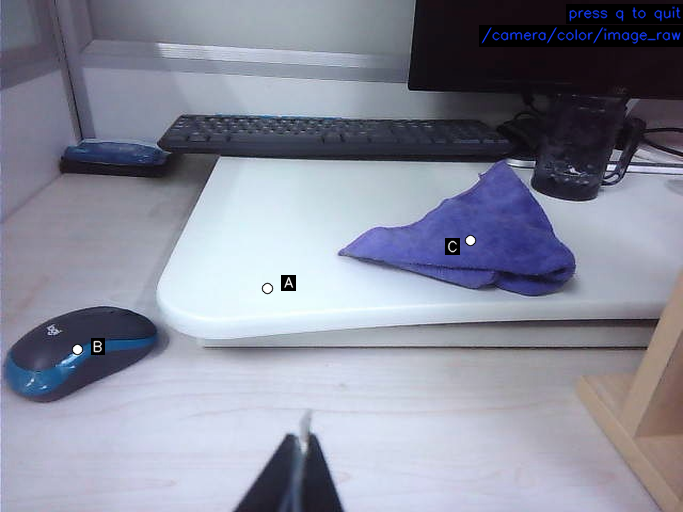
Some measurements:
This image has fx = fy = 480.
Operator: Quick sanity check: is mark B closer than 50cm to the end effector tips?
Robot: yes
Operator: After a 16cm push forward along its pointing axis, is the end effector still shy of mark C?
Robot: yes
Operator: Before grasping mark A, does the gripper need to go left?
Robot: yes
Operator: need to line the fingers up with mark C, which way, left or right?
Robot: right
